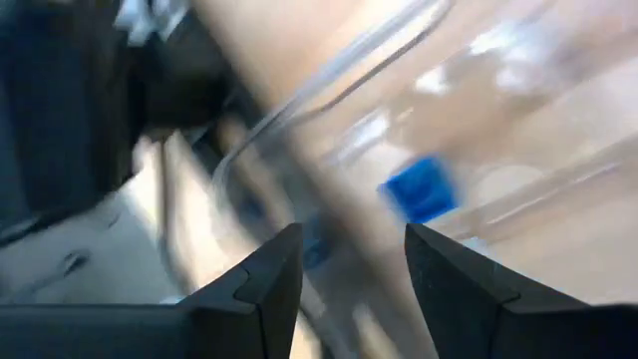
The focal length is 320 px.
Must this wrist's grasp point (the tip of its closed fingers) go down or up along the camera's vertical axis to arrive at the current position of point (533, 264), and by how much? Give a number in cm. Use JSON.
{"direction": "down", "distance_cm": 3.1}

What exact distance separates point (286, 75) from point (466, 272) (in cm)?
19.3

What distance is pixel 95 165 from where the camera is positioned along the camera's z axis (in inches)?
4.87

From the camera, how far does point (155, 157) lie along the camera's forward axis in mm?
304

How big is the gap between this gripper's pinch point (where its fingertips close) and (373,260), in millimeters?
136

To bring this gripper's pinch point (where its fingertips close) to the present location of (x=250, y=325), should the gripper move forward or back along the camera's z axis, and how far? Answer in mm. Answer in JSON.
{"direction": "back", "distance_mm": 53}

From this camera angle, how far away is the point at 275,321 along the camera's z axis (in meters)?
0.073

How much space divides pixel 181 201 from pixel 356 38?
0.215 m

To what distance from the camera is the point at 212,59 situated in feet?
0.632

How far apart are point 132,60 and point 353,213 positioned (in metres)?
0.161

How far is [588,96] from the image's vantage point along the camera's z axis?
0.162m

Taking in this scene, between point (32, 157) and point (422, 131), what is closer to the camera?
point (32, 157)

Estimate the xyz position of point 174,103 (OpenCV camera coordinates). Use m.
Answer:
(-0.083, -0.045, 0.182)

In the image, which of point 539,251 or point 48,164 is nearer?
point 48,164

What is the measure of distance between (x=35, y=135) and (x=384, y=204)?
18.4 cm

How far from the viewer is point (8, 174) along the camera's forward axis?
10.1 centimetres

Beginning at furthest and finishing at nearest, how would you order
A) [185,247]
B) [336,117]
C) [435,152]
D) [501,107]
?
1. [185,247]
2. [336,117]
3. [435,152]
4. [501,107]

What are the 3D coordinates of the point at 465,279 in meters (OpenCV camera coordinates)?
(0.030, 0.020, 0.067)

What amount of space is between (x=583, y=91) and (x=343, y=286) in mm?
196

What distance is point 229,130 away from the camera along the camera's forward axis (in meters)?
0.259

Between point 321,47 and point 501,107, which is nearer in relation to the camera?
point 501,107

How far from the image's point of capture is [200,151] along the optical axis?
27.8 centimetres

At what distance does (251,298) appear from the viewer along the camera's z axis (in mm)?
59

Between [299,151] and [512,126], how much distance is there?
5.39 inches

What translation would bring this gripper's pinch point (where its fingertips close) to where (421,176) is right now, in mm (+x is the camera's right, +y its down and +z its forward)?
(52, -23, 93)

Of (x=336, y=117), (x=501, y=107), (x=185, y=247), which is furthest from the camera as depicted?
(x=185, y=247)

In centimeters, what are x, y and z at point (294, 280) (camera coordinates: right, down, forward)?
(-0.8, 2.8, 9.2)
